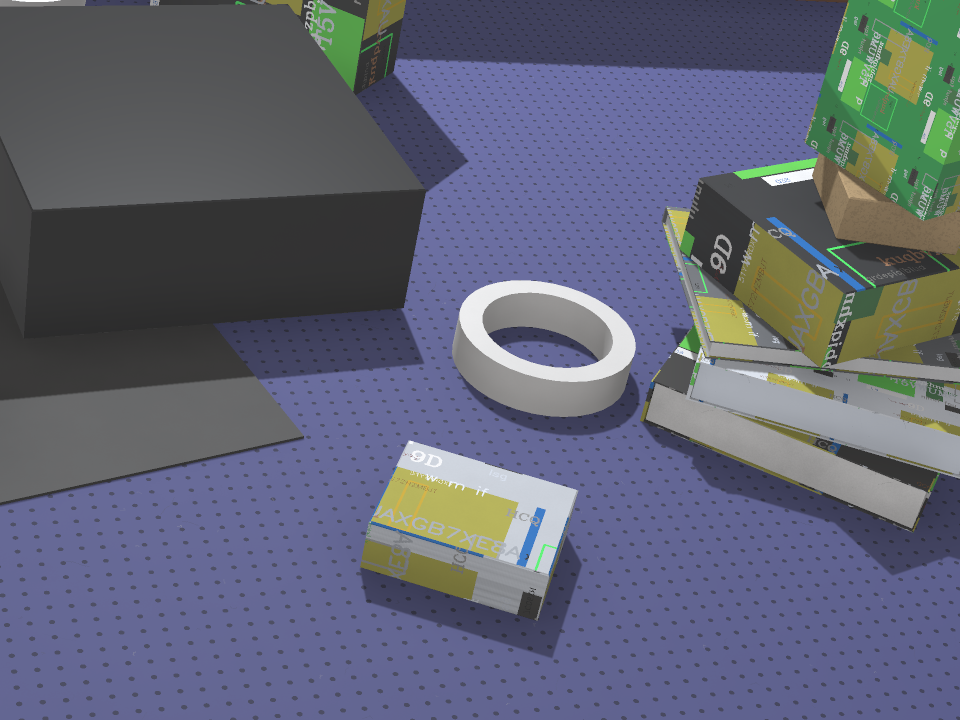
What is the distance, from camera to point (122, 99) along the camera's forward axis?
111.7 centimetres

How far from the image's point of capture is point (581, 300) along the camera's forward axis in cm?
114.0

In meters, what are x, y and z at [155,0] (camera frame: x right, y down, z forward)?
(-0.234, -0.259, 1.401)

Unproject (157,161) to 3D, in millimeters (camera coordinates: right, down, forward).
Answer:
(-177, -109, 1066)

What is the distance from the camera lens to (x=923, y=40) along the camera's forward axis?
3.334 ft

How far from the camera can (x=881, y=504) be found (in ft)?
3.46

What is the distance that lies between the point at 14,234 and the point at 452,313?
10.21 inches

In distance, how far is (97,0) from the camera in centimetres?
141.0

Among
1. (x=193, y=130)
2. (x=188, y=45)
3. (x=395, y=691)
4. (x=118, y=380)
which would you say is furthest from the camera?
(x=188, y=45)

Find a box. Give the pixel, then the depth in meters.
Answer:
[469,529], 0.935 meters

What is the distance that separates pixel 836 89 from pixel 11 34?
0.49m

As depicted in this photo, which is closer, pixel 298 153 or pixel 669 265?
pixel 298 153

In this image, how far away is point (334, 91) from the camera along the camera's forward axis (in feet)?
3.85

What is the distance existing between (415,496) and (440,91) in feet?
1.68

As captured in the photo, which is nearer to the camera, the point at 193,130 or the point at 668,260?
the point at 193,130

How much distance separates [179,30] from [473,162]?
0.727ft

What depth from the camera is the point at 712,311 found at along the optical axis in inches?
42.32

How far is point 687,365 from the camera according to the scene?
3.592ft
